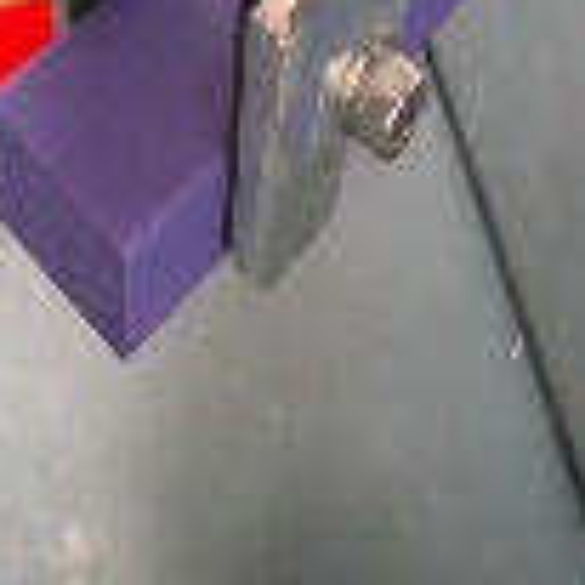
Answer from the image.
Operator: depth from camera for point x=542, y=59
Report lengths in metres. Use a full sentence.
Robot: In this image, the depth of point x=542, y=59 is roughly 0.332 m.
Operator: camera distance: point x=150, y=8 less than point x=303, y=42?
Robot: Nope
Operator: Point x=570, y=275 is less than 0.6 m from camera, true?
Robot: Yep
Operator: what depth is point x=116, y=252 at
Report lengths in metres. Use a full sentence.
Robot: Point x=116, y=252 lies at roughly 0.128 m from the camera.
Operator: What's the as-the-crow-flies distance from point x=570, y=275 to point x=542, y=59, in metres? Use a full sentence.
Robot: Taking depth into account, point x=570, y=275 and point x=542, y=59 are 0.064 m apart.
